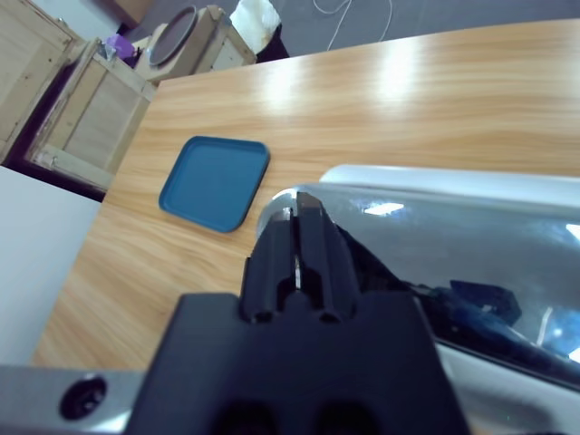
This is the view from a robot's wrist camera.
How far does point 558,120 lie from the point of view of this shot in cm? Number only. -> 25.9
between point 20,264 and point 491,102 which is further from camera -> point 20,264
Please compare point 350,159 and point 111,198 and say which is nearer to the camera. -> point 350,159
Which one is less deep in the scene, point 55,326 or point 315,165? -> point 315,165
Judging from the image, how far is point 350,159 from point 491,102 in cm? Number only. -> 16.5
Please determine how far apart point 558,120 and point 55,326 are. Give it in cm. Number only. -> 89.8
From point 20,264, how far is point 315,165 in cm? Number only. -> 69.6
